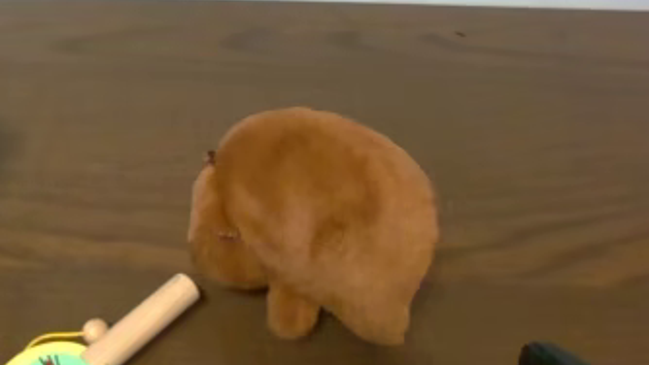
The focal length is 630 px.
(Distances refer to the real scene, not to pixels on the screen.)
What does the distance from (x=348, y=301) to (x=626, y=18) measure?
1.571ft

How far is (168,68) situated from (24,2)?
0.190 m

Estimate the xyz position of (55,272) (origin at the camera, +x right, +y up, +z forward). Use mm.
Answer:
(-131, -45, 293)

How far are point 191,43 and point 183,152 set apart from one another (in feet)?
0.497

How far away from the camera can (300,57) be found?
1.630 ft

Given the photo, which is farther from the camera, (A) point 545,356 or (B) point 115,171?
(B) point 115,171

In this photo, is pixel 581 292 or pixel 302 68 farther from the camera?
pixel 302 68

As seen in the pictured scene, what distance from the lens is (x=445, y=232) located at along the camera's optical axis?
0.351 meters

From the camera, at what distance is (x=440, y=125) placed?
17.21 inches

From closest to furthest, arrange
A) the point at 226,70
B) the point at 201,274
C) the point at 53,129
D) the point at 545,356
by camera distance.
1. the point at 545,356
2. the point at 201,274
3. the point at 53,129
4. the point at 226,70

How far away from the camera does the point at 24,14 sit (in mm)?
515

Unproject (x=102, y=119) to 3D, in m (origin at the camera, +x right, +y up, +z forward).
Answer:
(-0.148, 0.042, 0.400)

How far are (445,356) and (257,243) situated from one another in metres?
0.097

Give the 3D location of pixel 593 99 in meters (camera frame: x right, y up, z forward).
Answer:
(0.187, 0.059, 0.484)

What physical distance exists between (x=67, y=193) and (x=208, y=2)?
0.288m

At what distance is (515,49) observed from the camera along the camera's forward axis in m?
0.539

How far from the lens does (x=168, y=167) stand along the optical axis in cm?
36.8

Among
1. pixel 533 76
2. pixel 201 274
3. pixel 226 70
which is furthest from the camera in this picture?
pixel 533 76

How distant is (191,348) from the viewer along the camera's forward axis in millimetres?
270

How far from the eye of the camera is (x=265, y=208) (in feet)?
0.834

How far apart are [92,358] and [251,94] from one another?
24.3 cm

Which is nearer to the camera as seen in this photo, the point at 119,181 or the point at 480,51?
the point at 119,181

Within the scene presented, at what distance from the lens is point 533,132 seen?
439 millimetres
